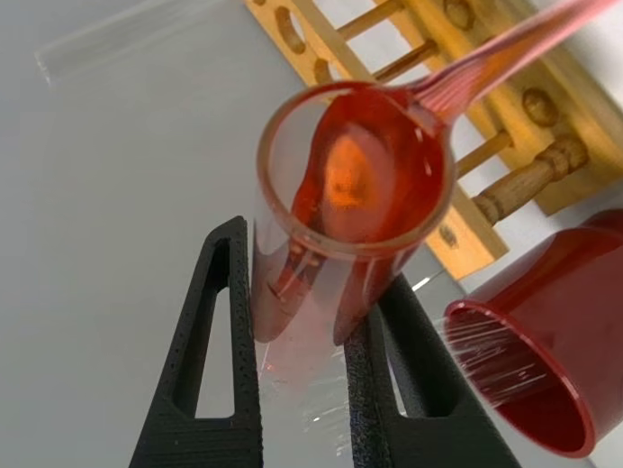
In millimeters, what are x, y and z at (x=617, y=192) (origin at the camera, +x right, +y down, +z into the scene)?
(139, -19, 285)

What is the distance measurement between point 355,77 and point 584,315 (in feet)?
0.434

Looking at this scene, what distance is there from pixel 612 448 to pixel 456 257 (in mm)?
261

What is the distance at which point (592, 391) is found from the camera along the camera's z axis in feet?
0.765

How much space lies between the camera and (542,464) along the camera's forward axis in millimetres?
447

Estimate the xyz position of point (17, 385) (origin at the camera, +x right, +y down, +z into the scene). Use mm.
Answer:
(-207, 107, 385)

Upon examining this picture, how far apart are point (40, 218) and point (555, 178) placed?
0.344m

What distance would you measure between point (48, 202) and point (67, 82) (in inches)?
3.97

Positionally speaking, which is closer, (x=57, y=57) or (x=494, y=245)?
(x=494, y=245)

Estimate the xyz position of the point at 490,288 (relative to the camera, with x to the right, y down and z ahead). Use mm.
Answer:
(78, 24, 265)

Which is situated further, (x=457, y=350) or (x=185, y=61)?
(x=185, y=61)

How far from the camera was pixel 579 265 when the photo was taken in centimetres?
25.9

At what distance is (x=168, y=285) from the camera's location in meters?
0.423

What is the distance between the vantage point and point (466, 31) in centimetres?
28.5

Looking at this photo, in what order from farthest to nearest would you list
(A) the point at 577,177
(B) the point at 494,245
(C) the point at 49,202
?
1. (C) the point at 49,202
2. (A) the point at 577,177
3. (B) the point at 494,245

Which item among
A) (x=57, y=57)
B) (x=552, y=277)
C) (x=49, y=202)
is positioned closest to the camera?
(x=552, y=277)

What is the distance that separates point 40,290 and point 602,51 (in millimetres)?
367

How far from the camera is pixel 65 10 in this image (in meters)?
0.465

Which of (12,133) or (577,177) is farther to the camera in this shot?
(12,133)

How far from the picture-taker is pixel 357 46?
39.5cm

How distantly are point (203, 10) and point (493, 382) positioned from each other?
372 millimetres

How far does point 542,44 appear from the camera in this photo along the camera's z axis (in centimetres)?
25.6

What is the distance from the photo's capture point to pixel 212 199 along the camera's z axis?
447mm
